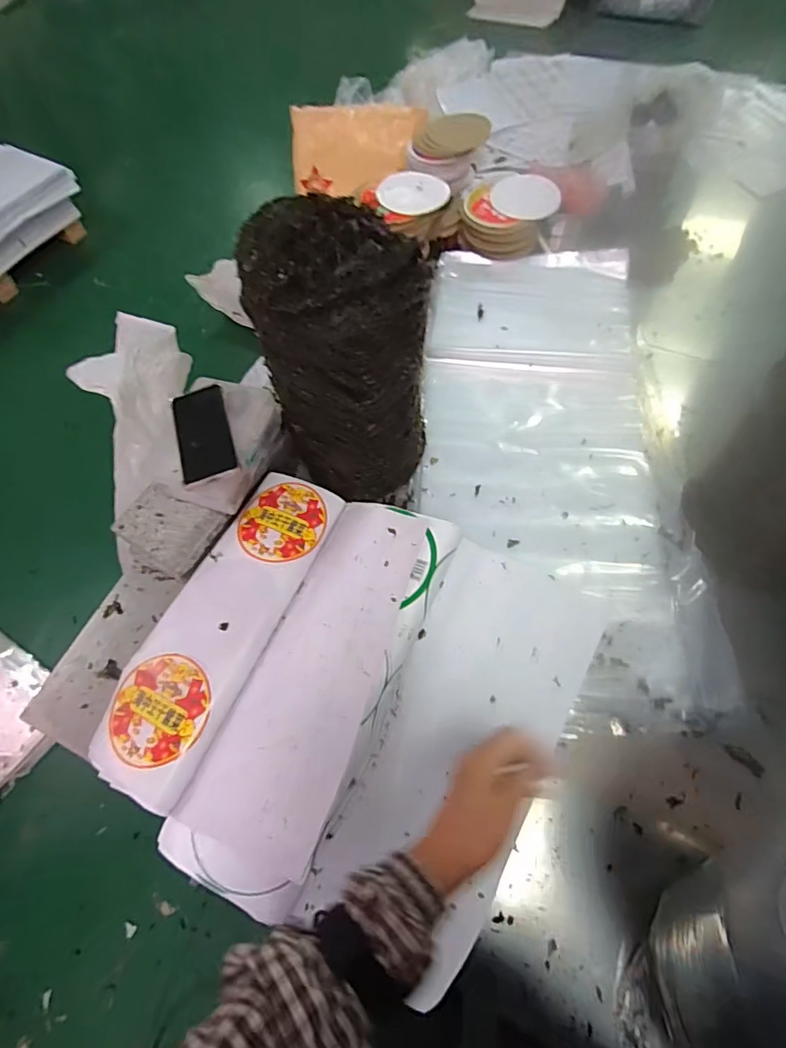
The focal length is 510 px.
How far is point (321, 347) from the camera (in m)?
0.586
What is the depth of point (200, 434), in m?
0.683
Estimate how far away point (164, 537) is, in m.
0.721
